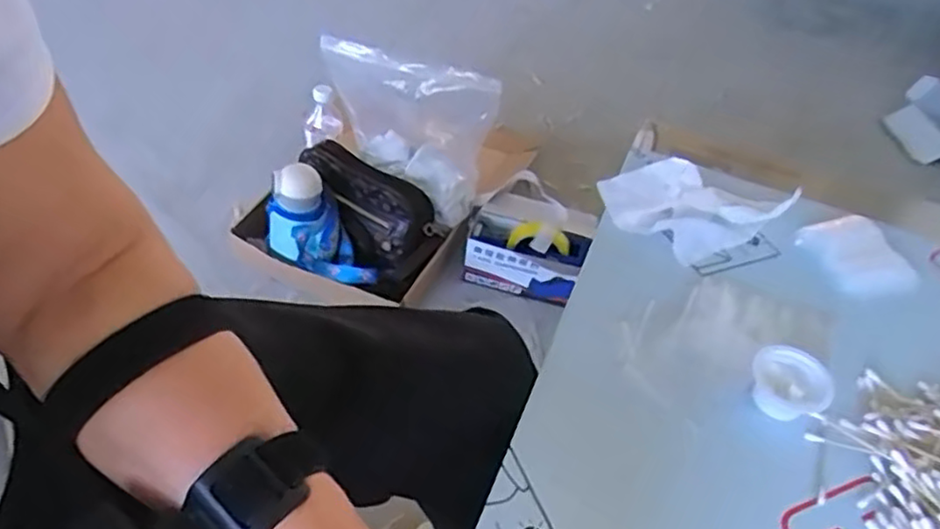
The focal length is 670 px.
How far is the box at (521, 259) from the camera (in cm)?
113.8
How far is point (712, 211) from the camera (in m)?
0.568
